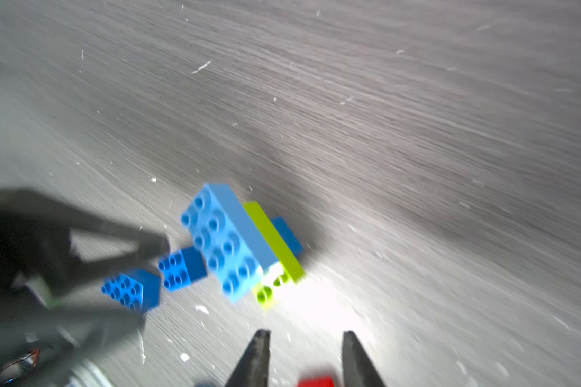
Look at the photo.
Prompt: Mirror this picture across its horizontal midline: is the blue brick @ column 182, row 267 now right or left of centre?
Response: Left

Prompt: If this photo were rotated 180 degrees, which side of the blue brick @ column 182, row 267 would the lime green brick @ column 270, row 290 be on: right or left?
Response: Left

